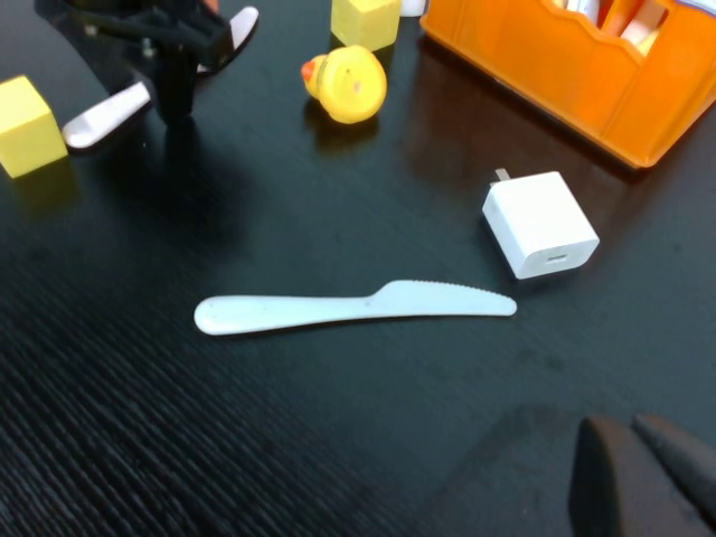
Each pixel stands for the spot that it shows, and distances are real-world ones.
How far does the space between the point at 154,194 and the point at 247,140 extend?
0.070 metres

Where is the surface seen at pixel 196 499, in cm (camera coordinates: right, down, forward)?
(-7.3, 9.9, 31.3)

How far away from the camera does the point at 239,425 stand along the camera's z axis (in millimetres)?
333

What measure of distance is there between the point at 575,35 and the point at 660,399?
226 mm

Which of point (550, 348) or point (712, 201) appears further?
point (712, 201)

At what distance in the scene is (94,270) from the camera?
14.62 inches

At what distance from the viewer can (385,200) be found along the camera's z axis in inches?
16.54

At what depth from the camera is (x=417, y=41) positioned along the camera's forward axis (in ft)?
1.655

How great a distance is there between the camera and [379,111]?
0.463m

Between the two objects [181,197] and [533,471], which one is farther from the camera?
[181,197]

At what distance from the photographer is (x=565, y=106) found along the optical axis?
464 mm

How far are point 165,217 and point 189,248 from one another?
0.027 metres

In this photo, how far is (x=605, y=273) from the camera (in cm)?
41.0

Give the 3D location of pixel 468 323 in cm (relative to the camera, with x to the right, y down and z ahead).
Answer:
(6.3, 2.3, 37.9)

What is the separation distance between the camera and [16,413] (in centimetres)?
32.5

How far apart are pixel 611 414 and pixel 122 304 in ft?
0.868

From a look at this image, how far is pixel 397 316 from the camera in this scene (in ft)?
1.231

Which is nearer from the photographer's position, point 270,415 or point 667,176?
point 270,415

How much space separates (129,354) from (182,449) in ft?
0.193

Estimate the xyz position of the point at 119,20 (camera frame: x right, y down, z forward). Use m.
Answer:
(-0.117, -0.131, 0.340)

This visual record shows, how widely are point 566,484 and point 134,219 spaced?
0.897ft
